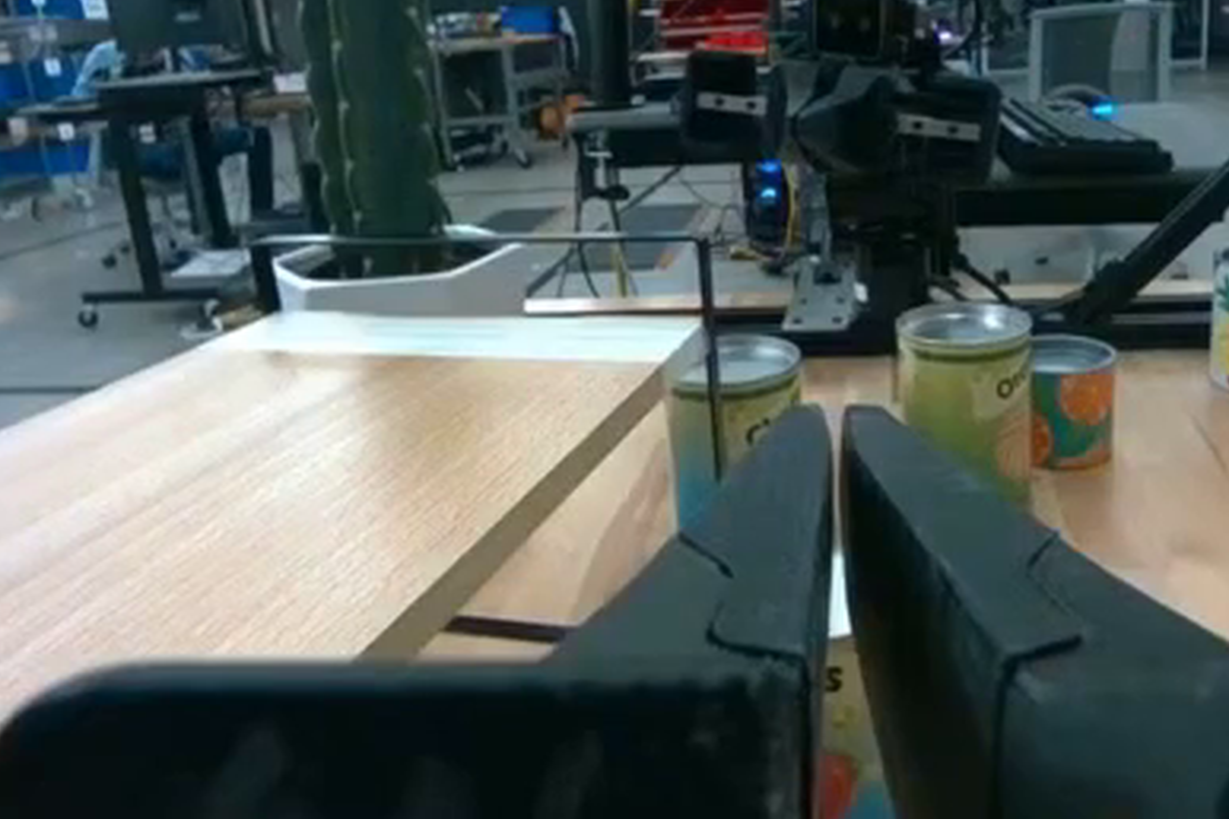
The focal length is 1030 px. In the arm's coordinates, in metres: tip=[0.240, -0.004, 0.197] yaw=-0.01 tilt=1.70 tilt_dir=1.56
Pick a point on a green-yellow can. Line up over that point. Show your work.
Green-yellow can: pixel (754, 357)
Where the gripper would land: below the image
Gap right in the image ≈ -0.010 m
Gap up in the image ≈ 0.313 m
Image right, in the arm's axes = (cos(yaw), sin(yaw)) = (cos(-0.01), sin(-0.01)) = (1.000, -0.010)
Image up, in the arm's axes = (-sin(yaw), cos(yaw)) = (0.010, 1.000)
Move = gap right × image right + gap up × image up = -0.010 × (1.000, -0.010) + 0.313 × (0.010, 1.000) = (-0.007, 0.313) m
Goal = tip + move = (0.240, -0.004) + (-0.007, 0.313) = (0.233, 0.309) m
Distance to move = √((-0.007)² + 0.313²) = 0.313 m
Lined up to begin with (within 0.02 m)? 0.313 ≥ 0.02, so no
